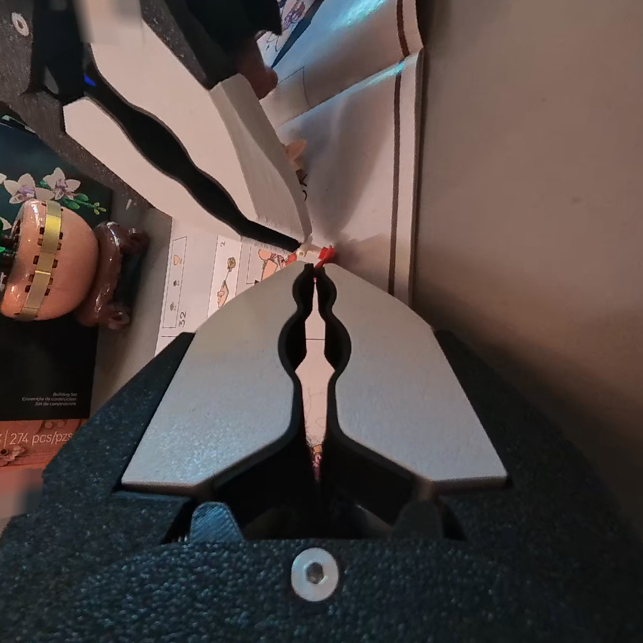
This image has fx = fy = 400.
What distance is pixel (550, 257) from the camera at? No need to be exact.
=> around 10 cm
For this image, determine the depth of pixel (122, 316). No need to be exact.
=> around 28 cm
Estimate depth: pixel (347, 74). No need to be exact.
=> around 16 cm
In terms of distance from the camera, does pixel (254, 46) exceed pixel (641, 224)?
=> yes
Would you say pixel (537, 234) lies more than 20 cm from where the camera is?
=> no
Has pixel (404, 376) got more than 19 cm of space between it and the camera?
=> no
